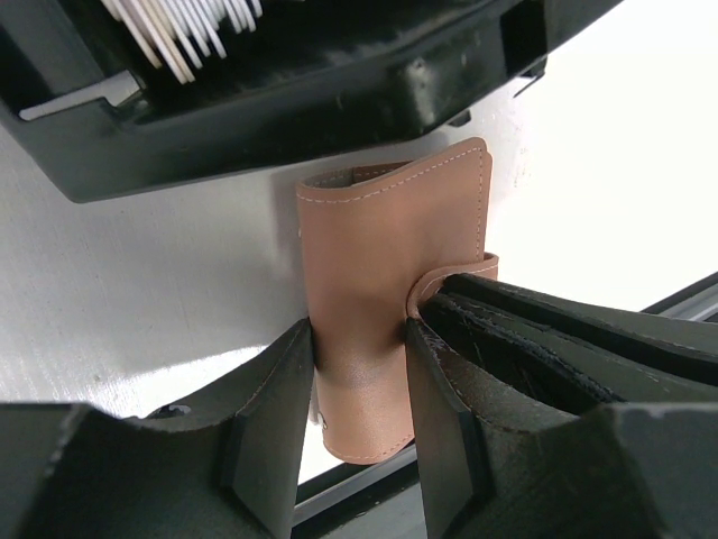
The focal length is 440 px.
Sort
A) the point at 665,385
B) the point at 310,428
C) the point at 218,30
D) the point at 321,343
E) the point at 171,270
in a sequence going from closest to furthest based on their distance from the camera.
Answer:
the point at 218,30 → the point at 665,385 → the point at 171,270 → the point at 321,343 → the point at 310,428

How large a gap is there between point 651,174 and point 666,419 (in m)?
0.23

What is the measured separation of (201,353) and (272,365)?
0.149ft

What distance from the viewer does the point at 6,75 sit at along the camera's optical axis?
61mm

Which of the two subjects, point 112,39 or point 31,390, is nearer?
point 112,39

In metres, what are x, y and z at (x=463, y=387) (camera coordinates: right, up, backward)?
(0.020, -0.022, -0.086)

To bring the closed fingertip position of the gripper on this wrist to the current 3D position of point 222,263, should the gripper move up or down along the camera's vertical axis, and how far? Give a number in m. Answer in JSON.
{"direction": "up", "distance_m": 0.021}

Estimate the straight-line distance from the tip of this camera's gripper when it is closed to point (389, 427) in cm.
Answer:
4.1

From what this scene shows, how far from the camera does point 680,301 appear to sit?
0.30m

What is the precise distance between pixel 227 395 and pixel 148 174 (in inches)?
1.64

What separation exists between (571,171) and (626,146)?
0.04 meters

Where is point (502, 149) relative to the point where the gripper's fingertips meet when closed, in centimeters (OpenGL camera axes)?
(5.3, 6.4, -1.3)

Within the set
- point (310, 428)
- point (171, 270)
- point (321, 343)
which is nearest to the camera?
point (171, 270)

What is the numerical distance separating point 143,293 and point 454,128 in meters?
0.11

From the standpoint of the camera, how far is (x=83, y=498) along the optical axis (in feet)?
0.11

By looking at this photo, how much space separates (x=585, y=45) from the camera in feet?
0.53

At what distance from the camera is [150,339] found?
4.89 inches

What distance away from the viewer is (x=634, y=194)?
220mm

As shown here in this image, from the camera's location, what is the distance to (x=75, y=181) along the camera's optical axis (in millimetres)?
70

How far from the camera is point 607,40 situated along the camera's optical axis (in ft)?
0.55

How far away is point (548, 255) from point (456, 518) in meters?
0.16

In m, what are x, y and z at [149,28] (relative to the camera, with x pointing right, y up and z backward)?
(-0.024, 0.028, -0.049)

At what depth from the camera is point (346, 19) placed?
0.173 feet

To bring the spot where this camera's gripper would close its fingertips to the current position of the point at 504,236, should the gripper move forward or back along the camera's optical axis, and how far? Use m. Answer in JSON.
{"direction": "forward", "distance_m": 0.034}

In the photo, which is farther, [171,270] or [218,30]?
[171,270]

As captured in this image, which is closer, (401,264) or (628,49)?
(401,264)

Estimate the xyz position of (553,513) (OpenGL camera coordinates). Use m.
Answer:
(0.019, -0.023, -0.043)
